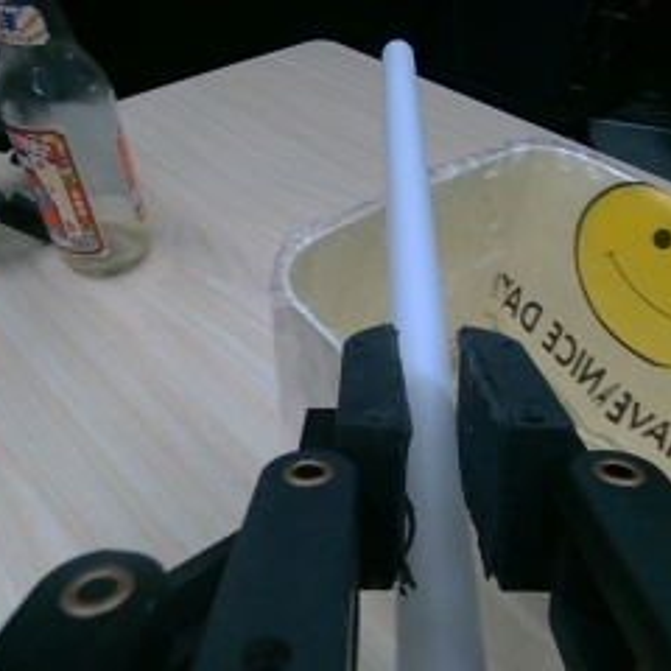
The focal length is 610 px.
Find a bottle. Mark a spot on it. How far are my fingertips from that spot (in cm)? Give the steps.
Where the fingertips would meet: at (421, 370), depth ~ 11.2 cm
Bottle: at (51, 85), depth ~ 33.0 cm
Ahead = object depth - fingertip depth = 33.0 - 11.2 = 21.8 cm
Right of the fingertips ~ -18.5 cm
Down from the fingertips ~ -14.3 cm
Total distance = sqrt(ahead**2 + right**2 + down**2) = sqrt(21.8**2 + (-18.5)**2 + (-14.3)**2) = 32.0 cm
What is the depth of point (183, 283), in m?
0.41
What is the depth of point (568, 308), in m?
0.28
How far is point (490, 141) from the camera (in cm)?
57.5
